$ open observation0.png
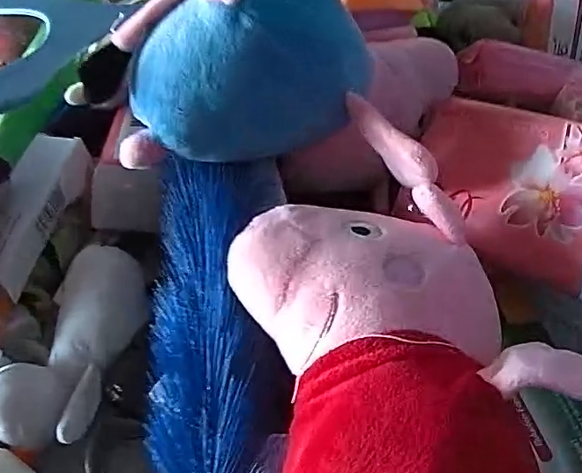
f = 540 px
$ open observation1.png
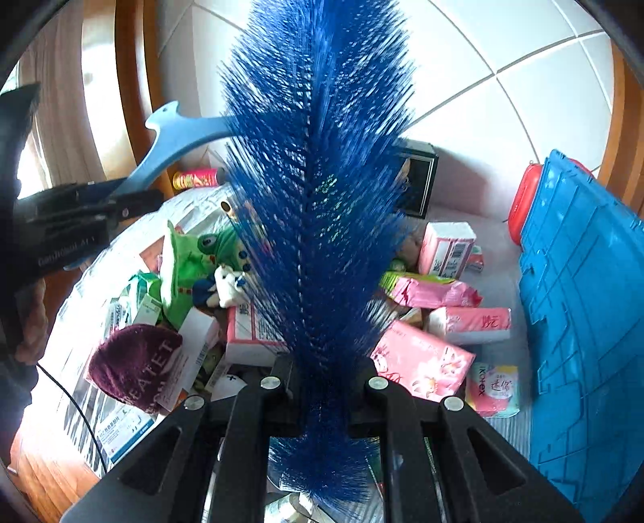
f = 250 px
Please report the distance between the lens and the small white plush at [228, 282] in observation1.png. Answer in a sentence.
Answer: The photo places the small white plush at [228, 282] in observation1.png at a depth of 29.2 cm.
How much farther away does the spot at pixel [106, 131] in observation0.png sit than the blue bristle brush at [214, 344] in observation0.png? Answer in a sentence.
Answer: The extra depth of the spot at pixel [106, 131] in observation0.png over the blue bristle brush at [214, 344] in observation0.png is 13.0 cm.
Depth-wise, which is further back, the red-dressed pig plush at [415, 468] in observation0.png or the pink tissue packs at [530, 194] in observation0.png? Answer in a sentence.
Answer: Between the red-dressed pig plush at [415, 468] in observation0.png and the pink tissue packs at [530, 194] in observation0.png, the one lying at greater depth is the pink tissue packs.
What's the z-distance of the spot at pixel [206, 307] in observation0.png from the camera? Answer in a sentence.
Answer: Along the camera's viewing axis, the spot at pixel [206, 307] in observation0.png is 23.2 cm out.
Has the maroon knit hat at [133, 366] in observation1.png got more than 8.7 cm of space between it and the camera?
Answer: yes
